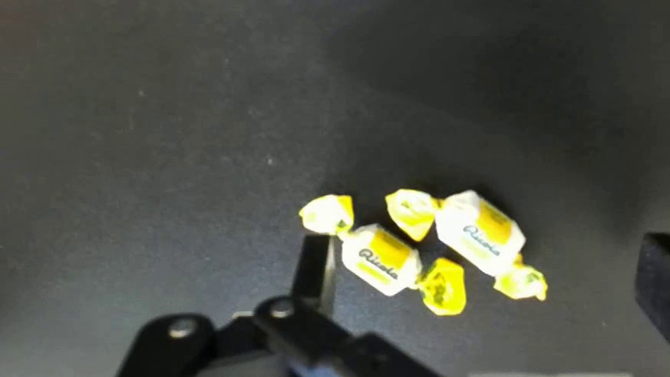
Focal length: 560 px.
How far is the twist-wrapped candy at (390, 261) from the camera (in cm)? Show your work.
Actual span ~ 6.1 cm
Endpoints: (303, 206), (464, 307)
Span in pixels = sqrt((464 - 303)**2 + (307 - 206)**2) = 190 px
Distance = focal length * actual span / span in pixels = 560 * 6.1 / 190 = 18.0 cm
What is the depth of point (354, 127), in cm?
17.3
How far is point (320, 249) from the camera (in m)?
0.14
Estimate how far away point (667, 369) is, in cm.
19.3
